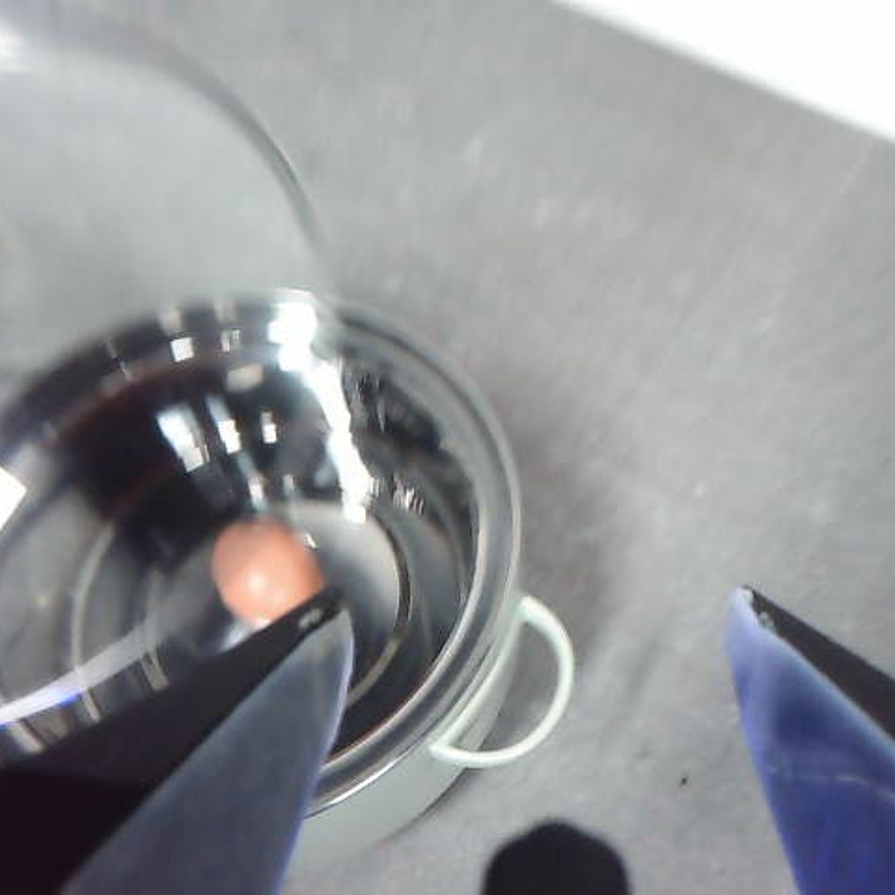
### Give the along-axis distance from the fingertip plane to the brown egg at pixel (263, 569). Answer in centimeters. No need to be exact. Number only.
22

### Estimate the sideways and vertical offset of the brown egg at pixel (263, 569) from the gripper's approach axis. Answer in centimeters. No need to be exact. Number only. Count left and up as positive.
[13, -12]

